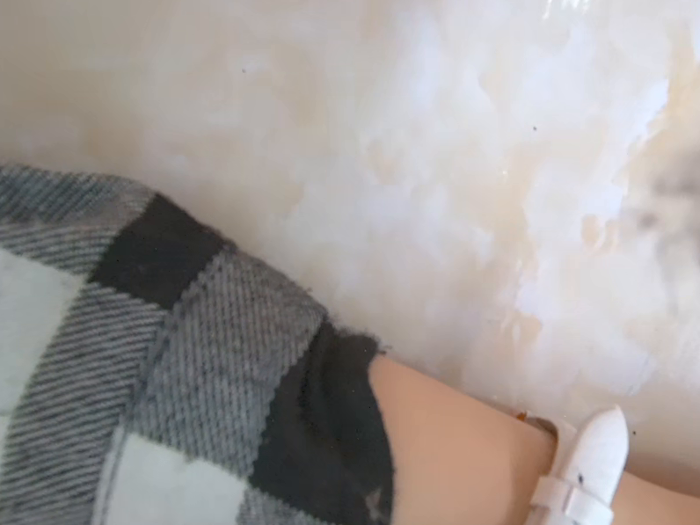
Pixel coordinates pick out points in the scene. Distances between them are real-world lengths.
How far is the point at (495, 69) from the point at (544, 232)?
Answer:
3.7 centimeters
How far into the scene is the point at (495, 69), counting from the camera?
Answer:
13.1 centimeters
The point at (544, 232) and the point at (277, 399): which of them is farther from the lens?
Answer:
the point at (544, 232)
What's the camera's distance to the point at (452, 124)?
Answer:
13.4 centimeters
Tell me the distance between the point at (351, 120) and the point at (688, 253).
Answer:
8.4 centimeters
